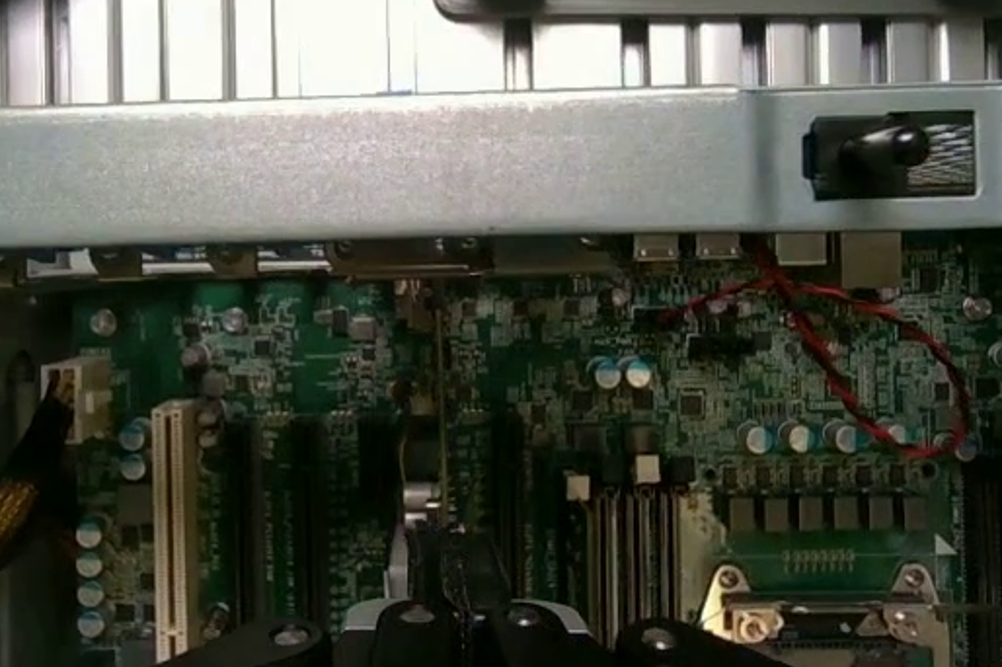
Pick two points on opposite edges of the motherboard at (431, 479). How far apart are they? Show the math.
Actual size ≈ 27.6 cm
Endpoints: (77, 479), (965, 479)
Size in pixels = 965 − 77 = 888 px
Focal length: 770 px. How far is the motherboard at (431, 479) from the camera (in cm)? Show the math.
Depth = focal length × actual size / size in pixels = 770 × 27.6 / 888 = 23.9 cm
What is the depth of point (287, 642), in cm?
9.9
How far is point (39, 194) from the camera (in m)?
0.089
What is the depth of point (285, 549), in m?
0.240
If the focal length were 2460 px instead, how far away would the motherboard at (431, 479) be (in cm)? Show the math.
Depth = focal length × actual size / size in pixels = 2460 × 27.6 / 888 = 76.5 cm
